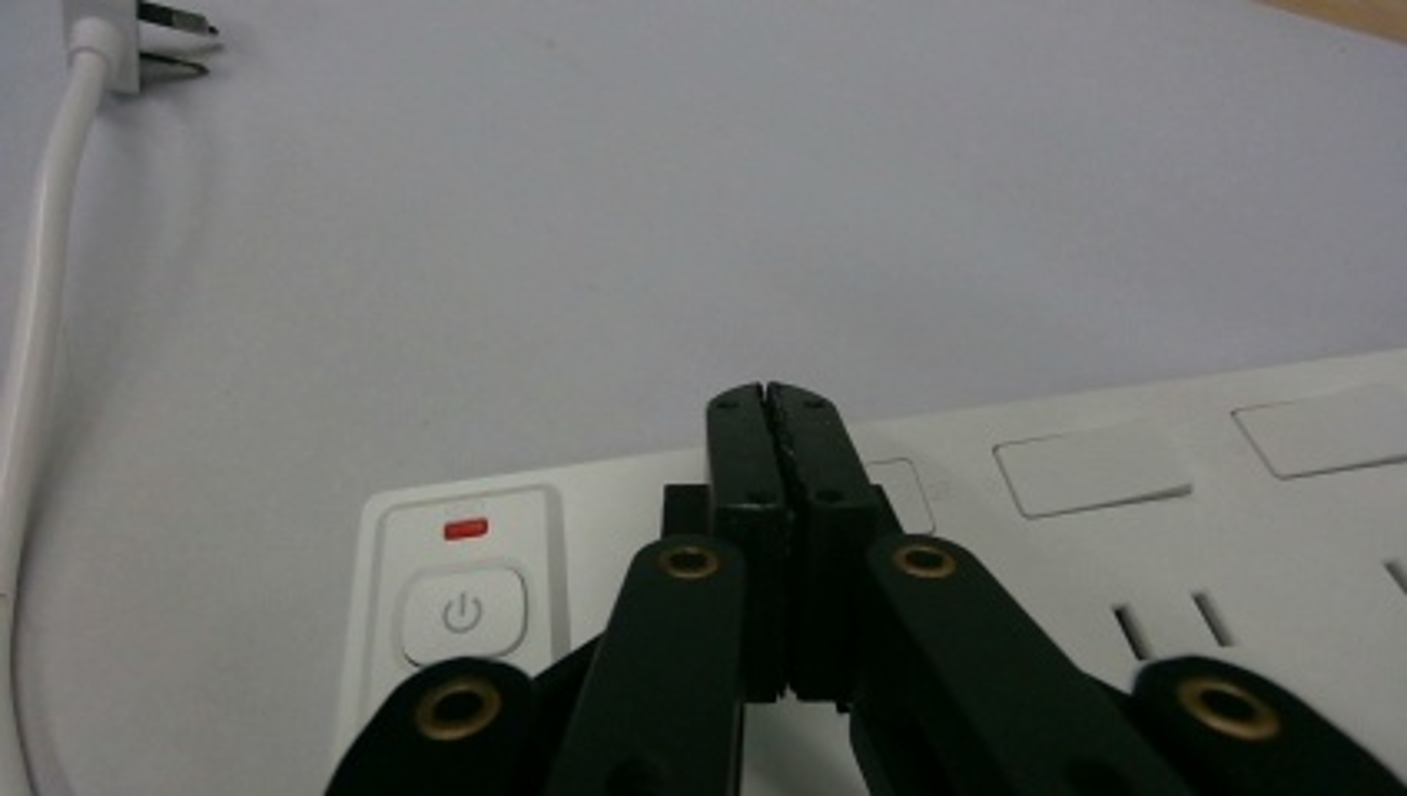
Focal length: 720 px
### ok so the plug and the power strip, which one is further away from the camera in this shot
plug

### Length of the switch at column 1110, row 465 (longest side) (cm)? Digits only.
2.8

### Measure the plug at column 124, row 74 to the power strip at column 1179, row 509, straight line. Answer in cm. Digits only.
29.3

